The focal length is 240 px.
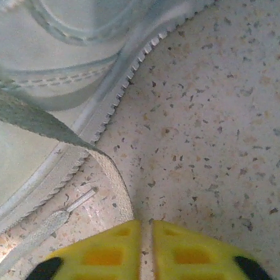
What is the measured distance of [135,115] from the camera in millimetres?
115

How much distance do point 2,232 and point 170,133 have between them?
0.104 metres

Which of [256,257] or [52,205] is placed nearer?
[256,257]

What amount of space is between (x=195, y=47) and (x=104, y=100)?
0.160ft

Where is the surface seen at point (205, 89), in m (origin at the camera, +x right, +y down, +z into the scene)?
(0.030, -0.023, 0.108)

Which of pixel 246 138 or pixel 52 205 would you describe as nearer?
pixel 246 138

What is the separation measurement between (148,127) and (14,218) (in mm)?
82

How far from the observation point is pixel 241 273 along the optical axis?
56 millimetres

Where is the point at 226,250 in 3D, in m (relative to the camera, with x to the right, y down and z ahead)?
(0.024, 0.031, 0.065)

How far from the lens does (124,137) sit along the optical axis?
0.381 feet

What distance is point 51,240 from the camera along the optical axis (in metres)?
0.123

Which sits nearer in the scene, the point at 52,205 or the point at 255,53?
the point at 255,53

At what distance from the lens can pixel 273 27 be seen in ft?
0.335

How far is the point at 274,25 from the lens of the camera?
102 millimetres

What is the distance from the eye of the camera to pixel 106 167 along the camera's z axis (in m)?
0.111

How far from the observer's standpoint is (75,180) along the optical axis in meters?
0.121
